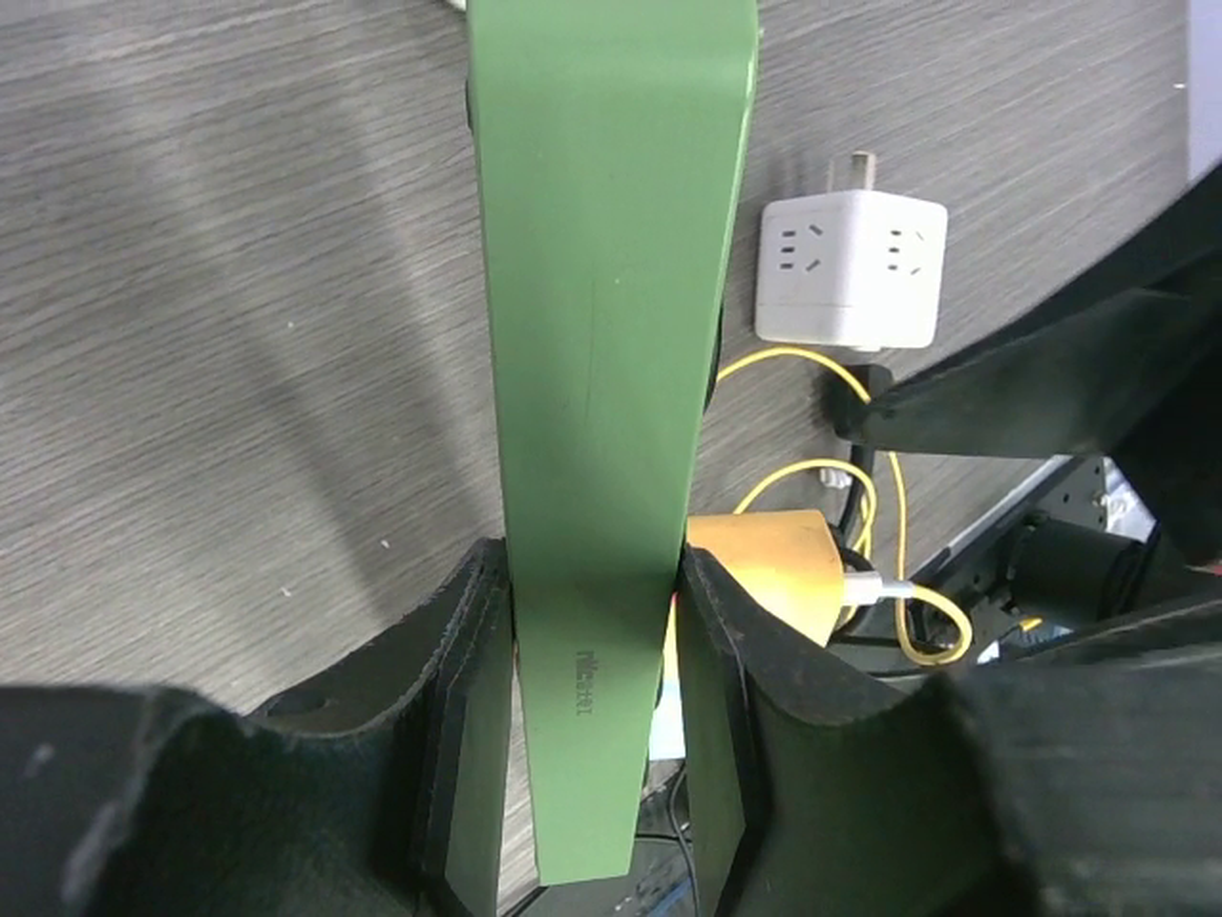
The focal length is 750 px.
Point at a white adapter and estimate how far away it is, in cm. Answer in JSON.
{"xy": [850, 258], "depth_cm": 28.0}
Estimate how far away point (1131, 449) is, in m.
0.192
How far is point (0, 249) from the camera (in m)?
0.189
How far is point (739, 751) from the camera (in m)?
0.075
